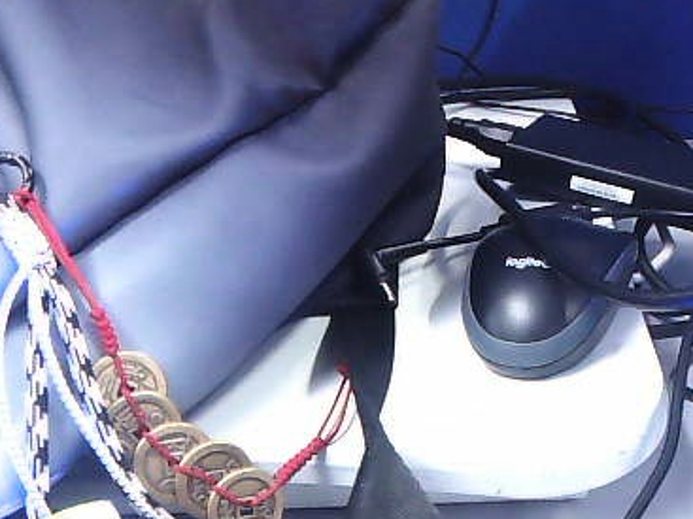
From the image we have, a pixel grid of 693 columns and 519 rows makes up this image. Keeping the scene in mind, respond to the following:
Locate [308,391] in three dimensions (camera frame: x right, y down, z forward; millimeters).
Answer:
(-14, 48, 313)

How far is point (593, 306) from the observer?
0.298 meters

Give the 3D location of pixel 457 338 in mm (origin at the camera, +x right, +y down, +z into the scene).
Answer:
(43, 31, 331)

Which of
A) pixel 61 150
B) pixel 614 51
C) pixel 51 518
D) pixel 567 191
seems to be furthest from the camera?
pixel 614 51

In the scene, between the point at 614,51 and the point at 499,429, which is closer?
the point at 499,429

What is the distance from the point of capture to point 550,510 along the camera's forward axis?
0.317 meters

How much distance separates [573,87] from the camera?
2.129 ft

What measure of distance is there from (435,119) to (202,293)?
0.130 meters

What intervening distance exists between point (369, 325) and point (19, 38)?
6.28 inches

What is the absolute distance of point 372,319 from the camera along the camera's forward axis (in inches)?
13.64

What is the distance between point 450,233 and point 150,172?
0.604 ft

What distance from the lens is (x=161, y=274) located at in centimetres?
27.2

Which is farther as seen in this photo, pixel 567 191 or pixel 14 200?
pixel 567 191

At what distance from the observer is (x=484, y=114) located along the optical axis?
2.066 feet

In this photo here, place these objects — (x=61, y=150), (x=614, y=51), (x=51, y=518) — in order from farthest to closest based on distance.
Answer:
(x=614, y=51)
(x=61, y=150)
(x=51, y=518)

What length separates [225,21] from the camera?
0.977 ft

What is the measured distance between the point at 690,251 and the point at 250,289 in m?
0.258

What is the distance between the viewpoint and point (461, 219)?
0.435m

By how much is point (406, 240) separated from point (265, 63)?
11.4cm

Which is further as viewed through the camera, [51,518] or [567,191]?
[567,191]

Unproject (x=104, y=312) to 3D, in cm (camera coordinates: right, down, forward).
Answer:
(-7.2, 1.6, 26.5)

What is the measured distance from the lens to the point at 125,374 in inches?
10.24

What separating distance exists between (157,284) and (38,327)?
0.118ft
